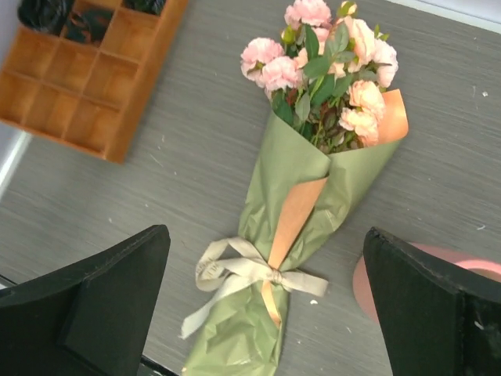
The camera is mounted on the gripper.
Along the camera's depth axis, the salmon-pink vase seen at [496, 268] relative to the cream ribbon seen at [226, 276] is closer.
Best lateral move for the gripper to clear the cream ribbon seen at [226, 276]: right.
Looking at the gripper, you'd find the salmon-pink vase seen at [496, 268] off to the right in this shot.
